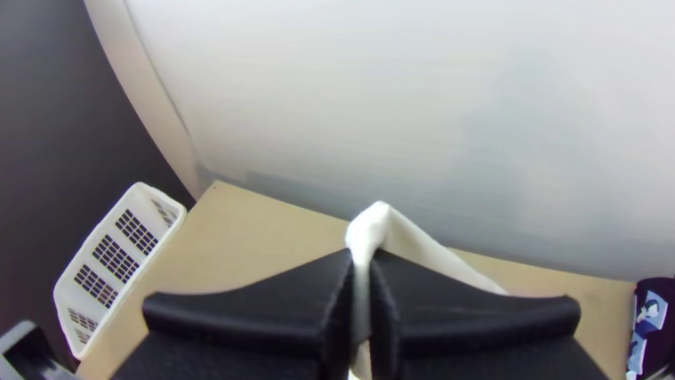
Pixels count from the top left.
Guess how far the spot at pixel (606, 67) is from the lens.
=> I'd estimate 25.3 centimeters.
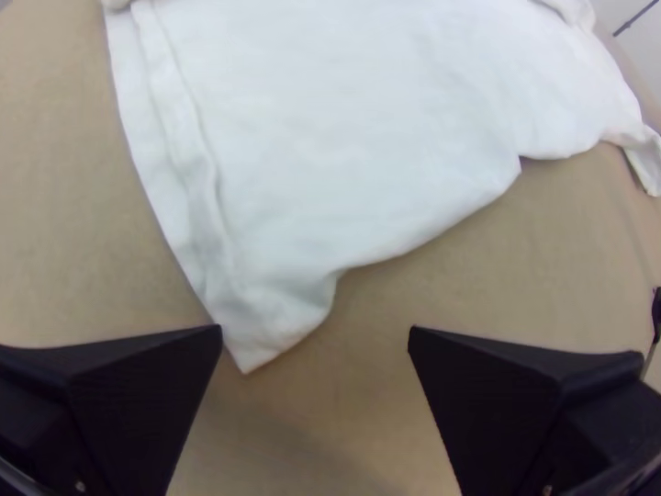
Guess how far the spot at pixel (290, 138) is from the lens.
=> I'd estimate 14.9 centimeters.
